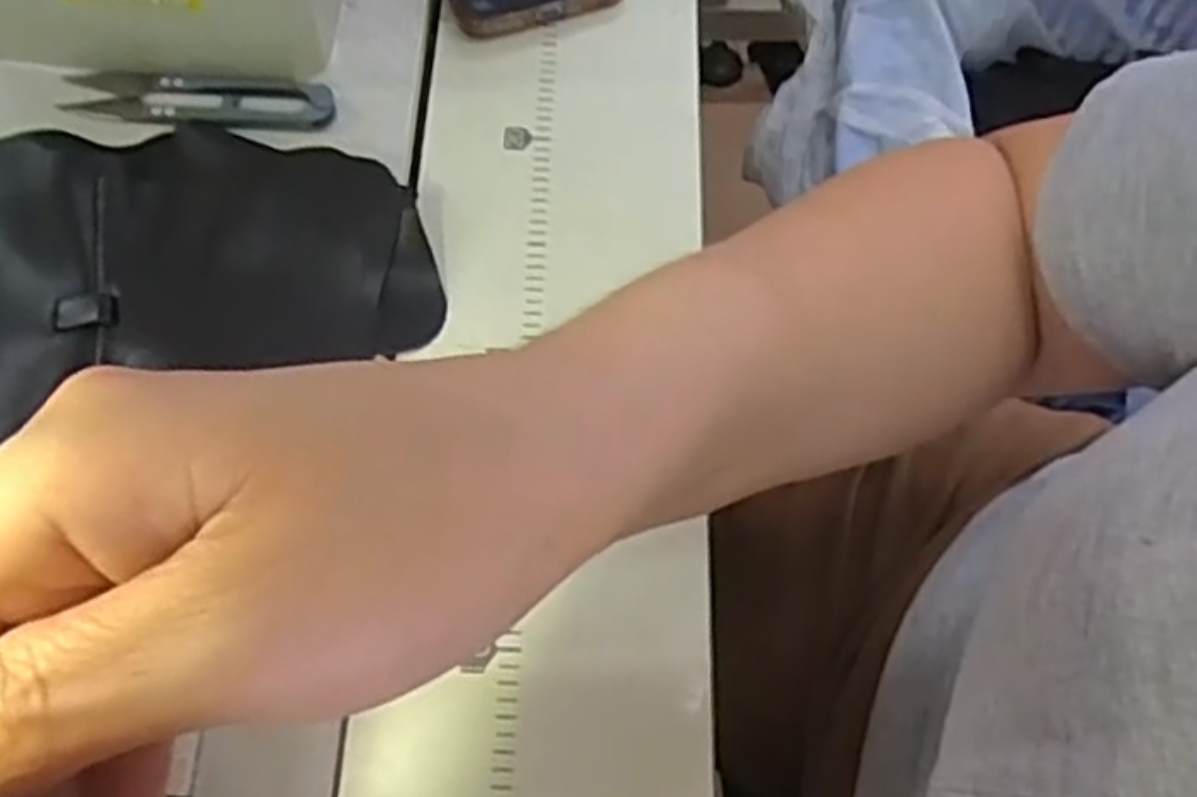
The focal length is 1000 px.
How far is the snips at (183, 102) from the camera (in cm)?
39.5
